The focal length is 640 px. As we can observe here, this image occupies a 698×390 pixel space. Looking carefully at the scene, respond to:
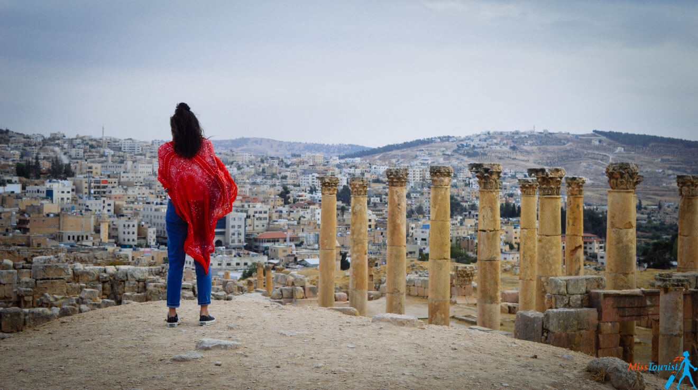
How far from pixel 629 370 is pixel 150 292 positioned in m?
11.7

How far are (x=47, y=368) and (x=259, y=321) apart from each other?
3449 mm

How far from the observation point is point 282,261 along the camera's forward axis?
64.4 meters

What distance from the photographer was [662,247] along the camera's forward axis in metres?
44.5

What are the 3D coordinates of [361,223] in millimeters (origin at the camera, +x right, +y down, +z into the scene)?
(368, 854, 18922)

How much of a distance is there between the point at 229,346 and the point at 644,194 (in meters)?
81.5

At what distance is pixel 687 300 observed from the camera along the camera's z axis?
564 inches

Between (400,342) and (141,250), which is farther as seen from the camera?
(141,250)

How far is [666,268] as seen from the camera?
1624 inches

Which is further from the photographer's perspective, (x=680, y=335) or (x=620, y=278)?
(x=620, y=278)

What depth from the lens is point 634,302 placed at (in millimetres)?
14242

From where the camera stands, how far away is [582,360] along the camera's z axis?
975 cm

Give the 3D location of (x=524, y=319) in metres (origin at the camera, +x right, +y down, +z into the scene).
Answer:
(3.60, 2.57, 13.12)

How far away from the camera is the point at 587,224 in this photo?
65.7 meters

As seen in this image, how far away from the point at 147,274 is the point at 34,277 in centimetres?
274

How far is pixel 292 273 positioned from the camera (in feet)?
80.1

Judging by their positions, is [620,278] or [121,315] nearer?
[121,315]

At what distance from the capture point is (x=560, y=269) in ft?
57.8

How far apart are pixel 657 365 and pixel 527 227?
784 cm

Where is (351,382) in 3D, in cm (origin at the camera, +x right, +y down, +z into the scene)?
(3, 199, 678)

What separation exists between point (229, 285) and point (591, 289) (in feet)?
47.1

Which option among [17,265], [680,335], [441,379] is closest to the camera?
[441,379]

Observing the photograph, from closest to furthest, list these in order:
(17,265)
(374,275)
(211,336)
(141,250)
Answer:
1. (211,336)
2. (17,265)
3. (374,275)
4. (141,250)
